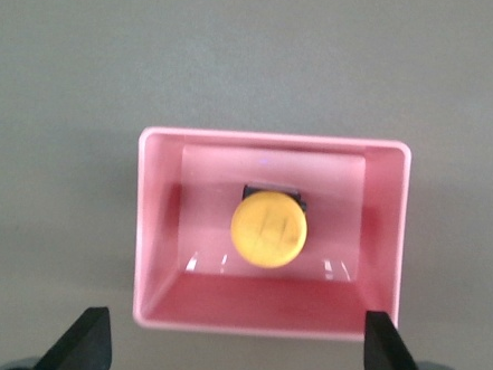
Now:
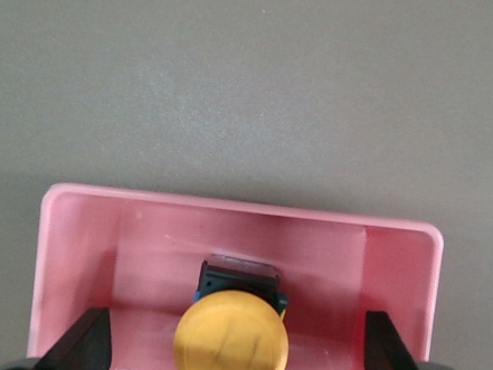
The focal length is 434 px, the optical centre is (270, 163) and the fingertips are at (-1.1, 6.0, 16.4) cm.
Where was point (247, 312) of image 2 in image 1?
[278, 203]
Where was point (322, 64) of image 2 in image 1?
[326, 34]
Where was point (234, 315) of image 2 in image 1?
[269, 206]
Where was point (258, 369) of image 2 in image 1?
[287, 239]
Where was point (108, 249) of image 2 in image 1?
[176, 180]
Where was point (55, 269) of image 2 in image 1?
[149, 186]
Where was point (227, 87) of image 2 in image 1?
[254, 57]
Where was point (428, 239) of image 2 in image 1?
[400, 153]
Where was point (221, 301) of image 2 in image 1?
[260, 198]
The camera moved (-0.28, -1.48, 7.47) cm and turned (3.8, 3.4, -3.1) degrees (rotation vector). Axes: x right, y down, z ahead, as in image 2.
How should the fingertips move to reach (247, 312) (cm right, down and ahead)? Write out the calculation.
Match in image 1: (278, 203)
Lens distortion: small
With the camera's turn undone = (278, 203) rotated by (-3.8, -3.4, 3.1) degrees = (249, 232)
Shift in y = 232 − 312 = -80 px
Pixels from centre = 232 − 163 = 69 px
Depth = (focal length × move down − pixels from centre × move ahead) ÷ shift = (434 × (-1.48) − 69 × 7.47) ÷ (-80) = (-642.32 − 515.43) ÷ (-80) = -1157.75 ÷ (-80) = 14.5 cm
Right of the camera = (x − centre x) × depth ÷ focal length = (247 − 270) × 14.5 ÷ 434 = -0.8 cm
Down from the camera = (y − centre y) × depth ÷ focal length = (312 − 163) × 14.5 ÷ 434 = 5.0 cm
Offset = (right, down, depth) − fingertips = (-0.8, 5.0, 14.5) − (-1.1, 6.0, 16.4) = (0.3, -1.0, -1.9) cm
Between the fingers? maybe
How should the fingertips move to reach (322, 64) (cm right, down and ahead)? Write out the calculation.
Match in image 1: (326, 34)
Lens distortion: small
With the camera's turn undone = (326, 34) rotated by (-3.8, -3.4, 3.1) degrees = (305, 68)
Shift in x = 305 − 322 = -17 px
Pixels from centre = 305 − 270 = 35 px
Depth = (focal length × move right − pixels from centre × move ahead) ÷ shift = (434 × (-0.28) − 35 × 7.47) ÷ (-17) = (-121.52 − 261.45) ÷ (-17) = -382.97 ÷ (-17) = 22.5 cm
Right of the camera = (x − centre x) × depth ÷ focal length = (322 − 270) × 22.5 ÷ 434 = 2.7 cm
Down from the camera = (y − centre y) × depth ÷ focal length = (64 − 163) × 22.5 ÷ 434 = -5.1 cm
Offset = (right, down, depth) − fingertips = (2.7, -5.1, 22.5) − (-1.1, 6.0, 16.4) = (3.8, -11.1, 6.1) cm
Between the fingers? no
